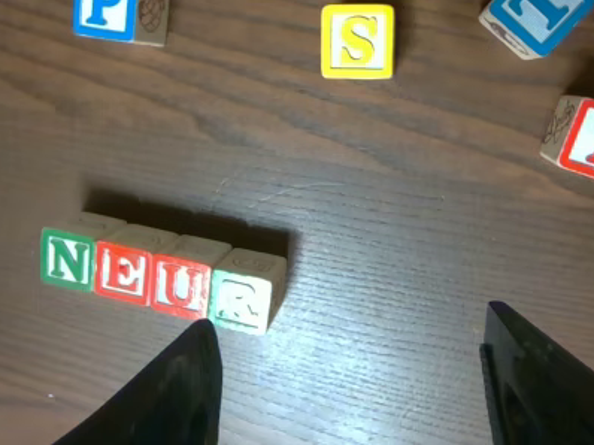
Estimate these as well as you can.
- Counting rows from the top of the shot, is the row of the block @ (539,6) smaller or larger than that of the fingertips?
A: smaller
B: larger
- A: smaller
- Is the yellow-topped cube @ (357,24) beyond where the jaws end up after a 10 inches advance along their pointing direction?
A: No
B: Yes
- A: No
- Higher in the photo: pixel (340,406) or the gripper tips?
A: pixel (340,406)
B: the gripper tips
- B: the gripper tips
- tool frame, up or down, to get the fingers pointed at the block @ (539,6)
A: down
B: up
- B: up
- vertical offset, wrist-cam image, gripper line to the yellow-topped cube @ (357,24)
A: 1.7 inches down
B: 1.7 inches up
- B: 1.7 inches up
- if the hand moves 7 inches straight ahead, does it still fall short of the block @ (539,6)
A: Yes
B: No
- B: No
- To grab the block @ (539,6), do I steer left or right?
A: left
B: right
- B: right
